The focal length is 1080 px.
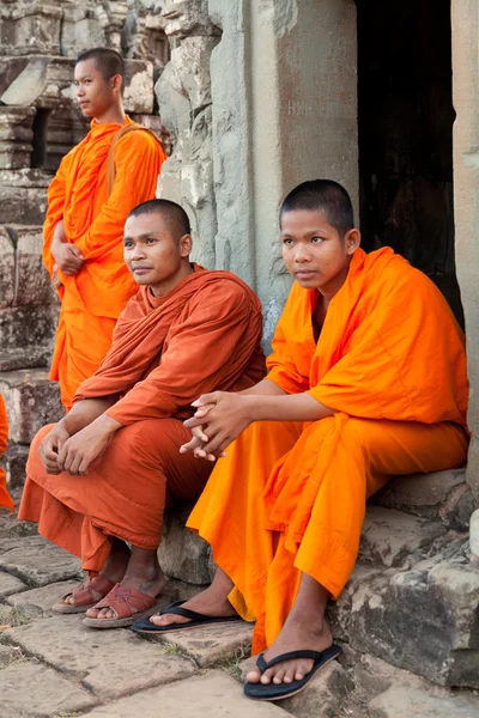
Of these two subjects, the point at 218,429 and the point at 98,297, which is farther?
the point at 98,297

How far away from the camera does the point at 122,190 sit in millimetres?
5113

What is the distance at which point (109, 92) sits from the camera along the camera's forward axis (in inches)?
211

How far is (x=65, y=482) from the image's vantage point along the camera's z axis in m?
3.80

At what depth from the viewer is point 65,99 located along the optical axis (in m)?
6.85

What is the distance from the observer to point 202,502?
359 centimetres

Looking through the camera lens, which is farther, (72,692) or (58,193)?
(58,193)

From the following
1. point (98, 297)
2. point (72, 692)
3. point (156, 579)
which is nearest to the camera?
point (72, 692)

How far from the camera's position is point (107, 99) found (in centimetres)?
537

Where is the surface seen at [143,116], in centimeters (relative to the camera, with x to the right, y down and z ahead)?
(-64, -160, 715)

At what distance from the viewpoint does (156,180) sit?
5227 mm

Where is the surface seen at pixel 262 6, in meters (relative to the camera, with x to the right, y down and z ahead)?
(0.09, -1.39, 4.27)

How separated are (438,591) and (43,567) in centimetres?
204

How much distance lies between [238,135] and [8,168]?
2773 mm

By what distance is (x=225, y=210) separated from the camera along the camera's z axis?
179 inches

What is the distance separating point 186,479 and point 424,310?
1081 millimetres

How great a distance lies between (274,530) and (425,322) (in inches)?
31.9

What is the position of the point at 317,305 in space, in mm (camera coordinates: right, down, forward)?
(271, -184, 3744)

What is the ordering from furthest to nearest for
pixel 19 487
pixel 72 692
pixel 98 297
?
pixel 19 487
pixel 98 297
pixel 72 692

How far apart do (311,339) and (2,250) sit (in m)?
3.33

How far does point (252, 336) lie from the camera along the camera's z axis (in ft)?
13.1

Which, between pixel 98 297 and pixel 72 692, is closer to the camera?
pixel 72 692

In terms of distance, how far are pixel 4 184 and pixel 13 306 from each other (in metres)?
0.79
